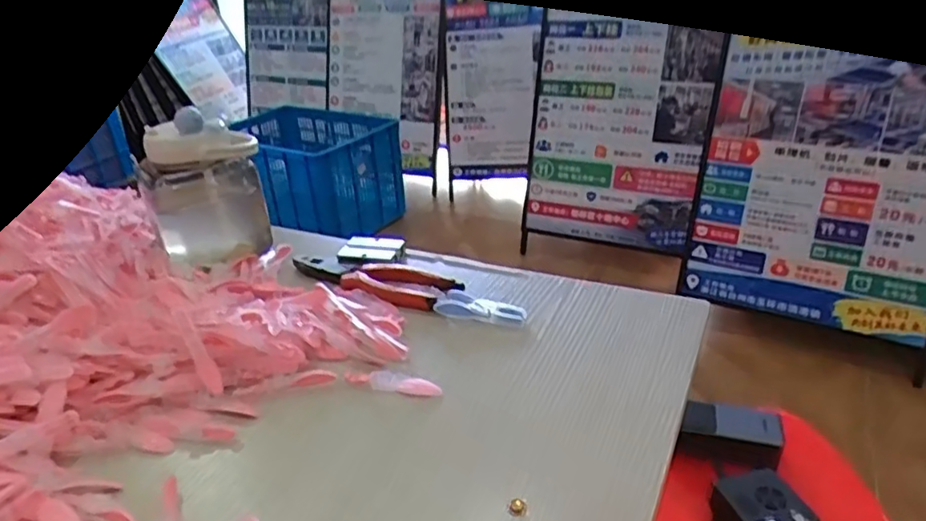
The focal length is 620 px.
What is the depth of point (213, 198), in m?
0.622
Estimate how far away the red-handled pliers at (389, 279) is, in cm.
62.2
